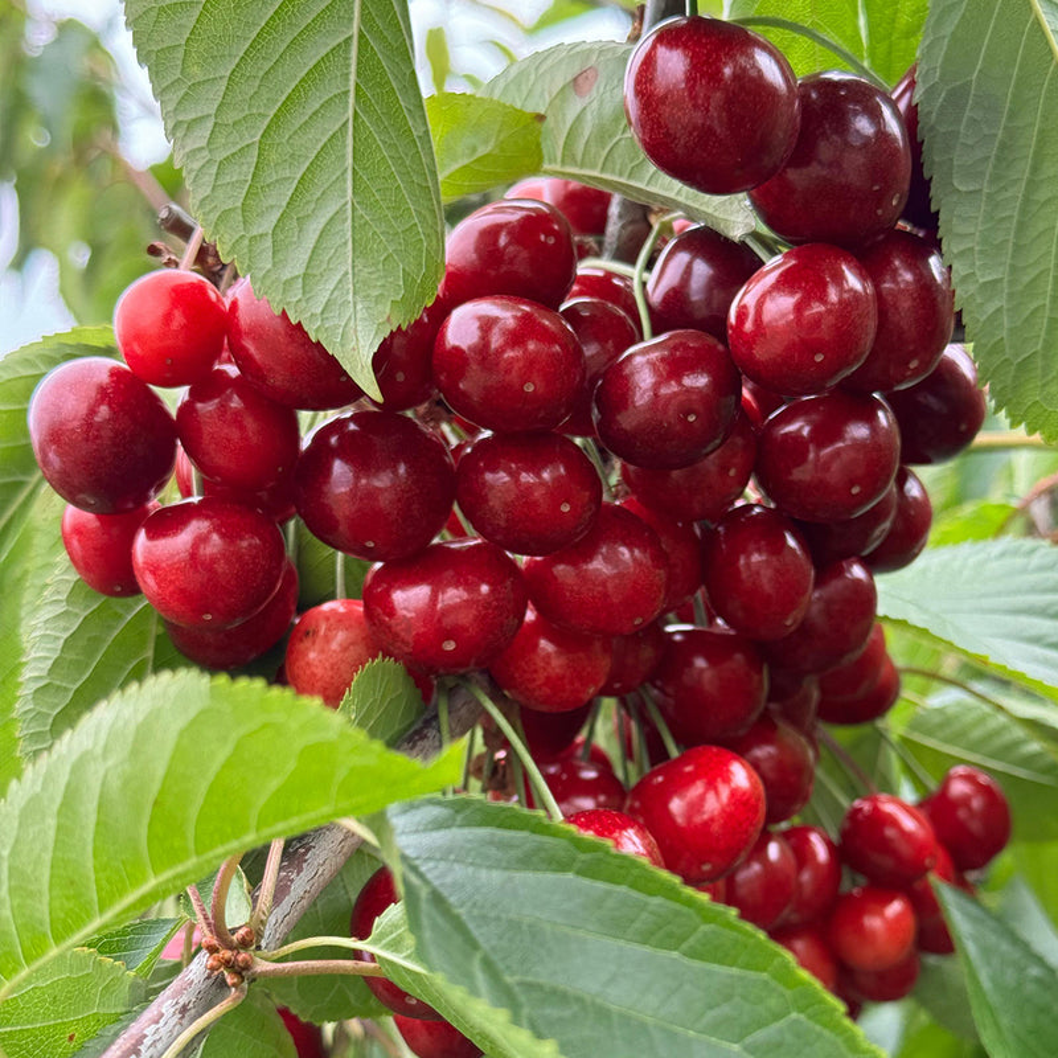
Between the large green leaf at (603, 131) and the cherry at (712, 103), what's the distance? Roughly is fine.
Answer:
Roughly 5 centimeters.
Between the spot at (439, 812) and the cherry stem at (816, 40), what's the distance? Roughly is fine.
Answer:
Roughly 13 centimeters.
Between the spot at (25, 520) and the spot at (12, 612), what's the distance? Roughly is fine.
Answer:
Roughly 2 centimeters.
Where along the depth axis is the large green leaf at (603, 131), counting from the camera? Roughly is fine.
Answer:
30 centimeters, roughly.
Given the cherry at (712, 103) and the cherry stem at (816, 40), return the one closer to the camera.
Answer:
Closer: the cherry
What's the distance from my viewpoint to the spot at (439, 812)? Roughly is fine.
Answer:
The spot at (439, 812) sits about 23 centimeters away.
